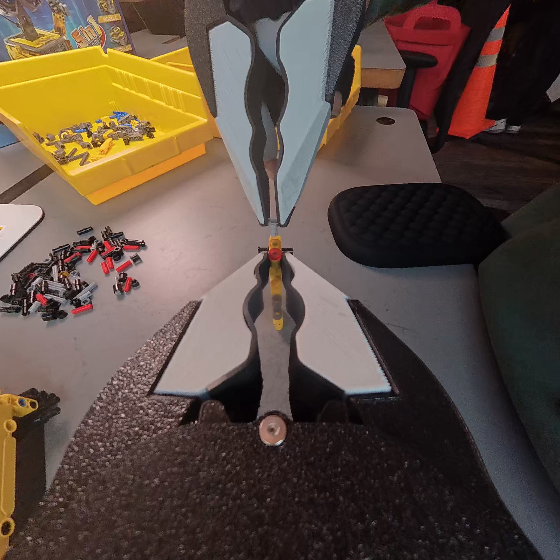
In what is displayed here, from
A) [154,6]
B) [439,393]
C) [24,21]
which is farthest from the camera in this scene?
[154,6]

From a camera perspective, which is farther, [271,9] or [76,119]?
[76,119]

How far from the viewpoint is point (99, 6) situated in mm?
422

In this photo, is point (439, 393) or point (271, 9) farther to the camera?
point (271, 9)

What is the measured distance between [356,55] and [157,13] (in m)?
0.670

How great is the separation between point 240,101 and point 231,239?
0.161 metres

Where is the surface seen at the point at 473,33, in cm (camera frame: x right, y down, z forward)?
(62.7, -80.2, 77.2)

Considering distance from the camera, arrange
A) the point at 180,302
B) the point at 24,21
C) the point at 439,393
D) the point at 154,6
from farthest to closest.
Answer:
the point at 154,6
the point at 24,21
the point at 180,302
the point at 439,393

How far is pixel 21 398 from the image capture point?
14.9 centimetres

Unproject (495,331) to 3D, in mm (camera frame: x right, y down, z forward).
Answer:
(168, 40, 185)

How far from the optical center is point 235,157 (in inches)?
5.36

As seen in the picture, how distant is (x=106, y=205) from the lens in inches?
12.39

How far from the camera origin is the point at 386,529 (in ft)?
0.130

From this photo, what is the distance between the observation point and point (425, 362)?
0.626 feet

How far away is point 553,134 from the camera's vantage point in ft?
6.777

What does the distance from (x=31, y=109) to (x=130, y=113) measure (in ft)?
0.490

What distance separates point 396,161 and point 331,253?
236 mm

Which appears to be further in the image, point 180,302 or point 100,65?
point 100,65

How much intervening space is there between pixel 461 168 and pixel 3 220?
7.743 feet

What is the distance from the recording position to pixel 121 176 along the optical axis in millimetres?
302

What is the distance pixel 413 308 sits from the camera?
0.220 m

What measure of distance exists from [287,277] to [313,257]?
0.137 m

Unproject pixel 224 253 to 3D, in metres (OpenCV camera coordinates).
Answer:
(-0.062, -0.030, 0.263)
